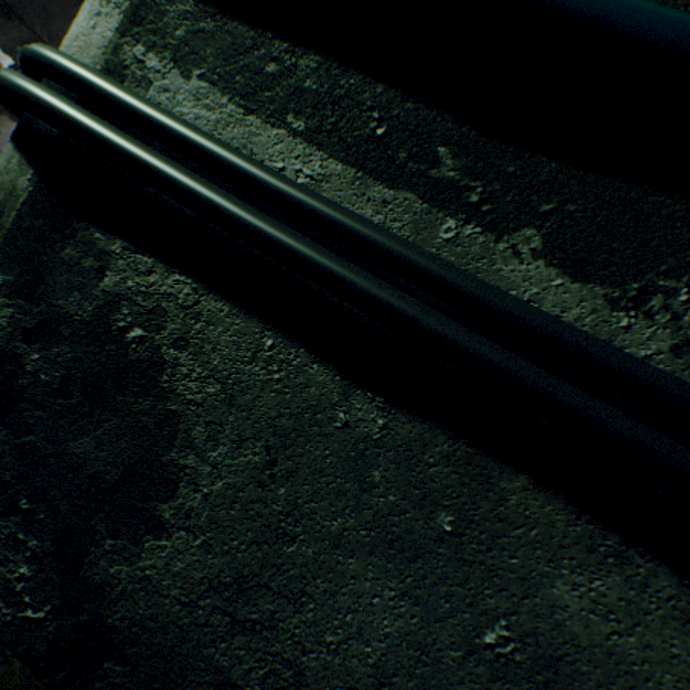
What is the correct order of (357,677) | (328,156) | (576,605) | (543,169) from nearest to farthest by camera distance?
(576,605) < (357,677) < (543,169) < (328,156)

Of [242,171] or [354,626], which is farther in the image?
[242,171]

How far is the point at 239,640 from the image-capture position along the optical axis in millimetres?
924

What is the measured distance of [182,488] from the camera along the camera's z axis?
1.00m

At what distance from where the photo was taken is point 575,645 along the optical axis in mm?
779

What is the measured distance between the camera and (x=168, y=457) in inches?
39.8

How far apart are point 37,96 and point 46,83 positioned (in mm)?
186

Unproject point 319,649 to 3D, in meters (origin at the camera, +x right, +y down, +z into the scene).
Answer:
(-0.05, 0.58, 0.88)

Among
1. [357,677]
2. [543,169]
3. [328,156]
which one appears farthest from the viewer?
[328,156]

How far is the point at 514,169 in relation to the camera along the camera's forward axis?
955 mm

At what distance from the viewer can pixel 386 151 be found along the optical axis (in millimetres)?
1013

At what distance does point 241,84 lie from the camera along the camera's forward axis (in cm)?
109

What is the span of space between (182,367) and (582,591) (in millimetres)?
860

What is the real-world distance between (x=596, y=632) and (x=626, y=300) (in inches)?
21.9

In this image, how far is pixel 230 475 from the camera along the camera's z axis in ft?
3.22

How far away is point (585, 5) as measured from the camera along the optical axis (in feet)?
2.72

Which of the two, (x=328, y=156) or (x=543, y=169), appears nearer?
(x=543, y=169)

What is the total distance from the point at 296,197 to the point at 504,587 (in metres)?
0.81

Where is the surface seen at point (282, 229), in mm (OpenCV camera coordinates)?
(-123, -220, 954)

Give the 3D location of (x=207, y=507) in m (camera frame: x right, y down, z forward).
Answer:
(-0.29, 0.34, 0.98)

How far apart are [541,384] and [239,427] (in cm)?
58

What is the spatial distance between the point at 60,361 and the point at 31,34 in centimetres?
645
